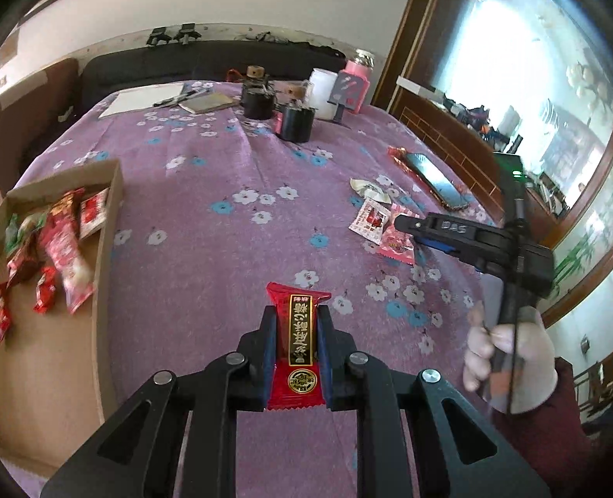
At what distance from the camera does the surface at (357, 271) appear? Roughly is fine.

I'd say 22 centimeters.

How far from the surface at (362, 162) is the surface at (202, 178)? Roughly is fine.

I get 24 centimeters.

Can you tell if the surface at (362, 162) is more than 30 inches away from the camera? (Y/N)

N.

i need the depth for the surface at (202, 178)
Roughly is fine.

I'd estimate 24 centimeters.

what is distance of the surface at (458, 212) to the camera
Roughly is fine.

35 centimeters or so.

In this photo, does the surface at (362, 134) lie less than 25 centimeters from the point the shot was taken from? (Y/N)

N.

